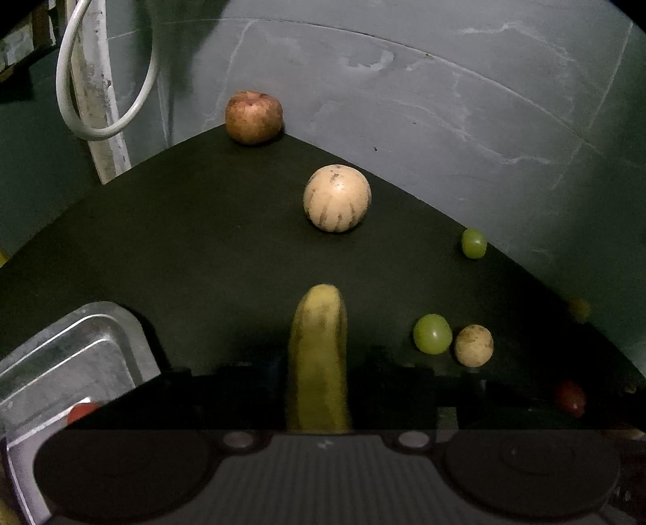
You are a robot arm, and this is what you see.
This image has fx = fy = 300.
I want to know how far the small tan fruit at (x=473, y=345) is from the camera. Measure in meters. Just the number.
0.165
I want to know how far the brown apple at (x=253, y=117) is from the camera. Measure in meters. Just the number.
0.265
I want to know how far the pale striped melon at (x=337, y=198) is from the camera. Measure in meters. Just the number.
0.206
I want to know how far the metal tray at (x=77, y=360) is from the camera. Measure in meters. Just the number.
0.137
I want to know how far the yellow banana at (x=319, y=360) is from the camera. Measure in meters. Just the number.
0.131
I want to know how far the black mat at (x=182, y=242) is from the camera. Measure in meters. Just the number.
0.208
